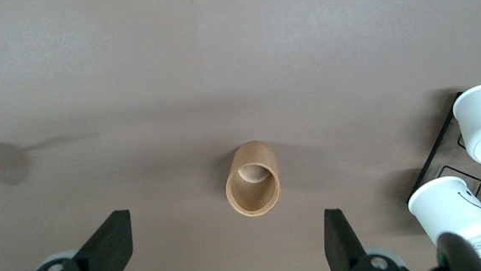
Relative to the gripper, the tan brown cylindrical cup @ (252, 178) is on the right.
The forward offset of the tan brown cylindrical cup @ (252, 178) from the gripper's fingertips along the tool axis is 41.0 centimetres.
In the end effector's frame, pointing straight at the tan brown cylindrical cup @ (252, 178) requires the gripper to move down.
